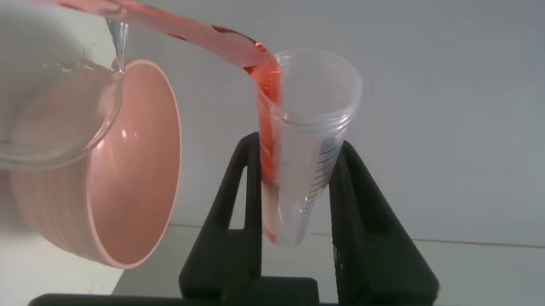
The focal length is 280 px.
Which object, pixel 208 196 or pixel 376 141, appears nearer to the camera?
pixel 376 141

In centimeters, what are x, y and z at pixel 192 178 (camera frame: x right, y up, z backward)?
(-10.1, -2.9, -36.1)

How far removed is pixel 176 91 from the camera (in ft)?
0.98

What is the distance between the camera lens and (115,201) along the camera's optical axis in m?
0.24

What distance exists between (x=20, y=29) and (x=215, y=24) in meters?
0.14

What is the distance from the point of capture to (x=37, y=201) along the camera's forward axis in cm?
14.5

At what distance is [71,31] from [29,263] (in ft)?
0.58

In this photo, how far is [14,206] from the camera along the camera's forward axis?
179mm

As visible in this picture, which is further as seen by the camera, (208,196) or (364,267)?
(208,196)

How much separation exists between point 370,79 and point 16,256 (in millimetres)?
331

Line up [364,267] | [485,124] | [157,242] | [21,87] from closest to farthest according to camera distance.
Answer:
[364,267] < [21,87] < [157,242] < [485,124]

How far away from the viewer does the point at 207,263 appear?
0.07 m

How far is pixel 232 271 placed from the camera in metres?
0.07

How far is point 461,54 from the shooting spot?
275mm

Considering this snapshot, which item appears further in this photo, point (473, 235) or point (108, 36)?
point (473, 235)

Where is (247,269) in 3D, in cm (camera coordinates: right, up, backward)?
(-0.6, -2.8, -6.8)

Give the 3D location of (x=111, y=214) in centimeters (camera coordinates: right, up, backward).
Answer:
(-13.3, -4.9, -23.0)

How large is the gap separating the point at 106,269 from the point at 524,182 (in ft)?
1.71

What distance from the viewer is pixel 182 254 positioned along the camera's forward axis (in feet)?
1.45

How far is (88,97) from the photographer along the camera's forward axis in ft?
0.48

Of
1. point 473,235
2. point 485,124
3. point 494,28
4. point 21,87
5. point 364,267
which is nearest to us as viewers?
point 364,267

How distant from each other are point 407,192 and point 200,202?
282 millimetres

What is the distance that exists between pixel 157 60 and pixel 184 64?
2.7 centimetres
